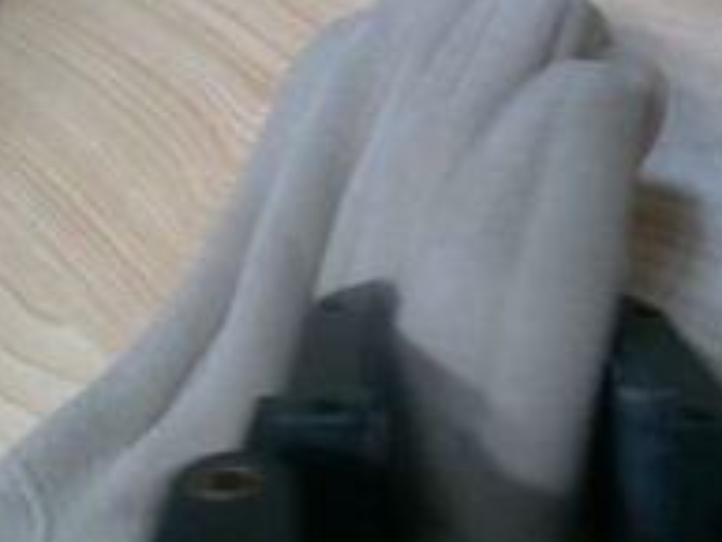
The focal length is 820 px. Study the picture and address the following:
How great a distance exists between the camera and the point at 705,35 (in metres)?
0.130

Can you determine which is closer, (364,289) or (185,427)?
(364,289)

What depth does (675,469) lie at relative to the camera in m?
0.070

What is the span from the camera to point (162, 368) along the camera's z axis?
5.42 inches

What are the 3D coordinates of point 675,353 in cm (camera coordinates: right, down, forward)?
(3.3, 0.9, 8.3)

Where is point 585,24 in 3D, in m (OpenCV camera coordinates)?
(0.030, -0.033, 0.110)

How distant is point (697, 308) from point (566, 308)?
3.8cm

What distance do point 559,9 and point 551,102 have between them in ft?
0.064

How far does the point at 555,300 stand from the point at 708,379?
0.057ft

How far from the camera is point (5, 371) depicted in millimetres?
180

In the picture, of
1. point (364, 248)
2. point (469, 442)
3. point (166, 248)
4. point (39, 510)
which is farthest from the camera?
point (166, 248)

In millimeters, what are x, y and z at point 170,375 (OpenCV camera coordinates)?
(-32, 18, 137)

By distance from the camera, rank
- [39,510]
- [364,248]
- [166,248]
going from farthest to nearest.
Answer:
1. [166,248]
2. [39,510]
3. [364,248]

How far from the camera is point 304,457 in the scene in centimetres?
7.5

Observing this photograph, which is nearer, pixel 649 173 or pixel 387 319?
pixel 387 319

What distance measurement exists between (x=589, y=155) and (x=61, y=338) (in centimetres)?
12.6

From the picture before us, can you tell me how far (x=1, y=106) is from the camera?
22.1 centimetres

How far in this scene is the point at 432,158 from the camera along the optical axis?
0.338 ft

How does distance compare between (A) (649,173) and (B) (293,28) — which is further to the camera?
(B) (293,28)

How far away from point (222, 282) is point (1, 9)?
0.148 metres

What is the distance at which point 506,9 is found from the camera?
10.8cm

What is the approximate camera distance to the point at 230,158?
171 millimetres

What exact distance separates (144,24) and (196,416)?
0.117m
